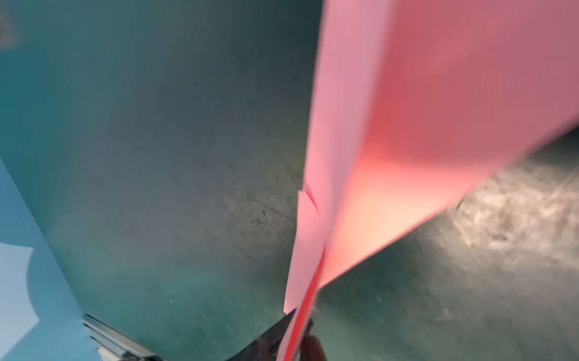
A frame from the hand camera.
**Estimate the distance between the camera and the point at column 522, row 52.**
9.5 cm

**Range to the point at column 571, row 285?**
11.5 cm

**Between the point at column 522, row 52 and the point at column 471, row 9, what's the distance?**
1.7 cm

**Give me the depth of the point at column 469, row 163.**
11.7 cm

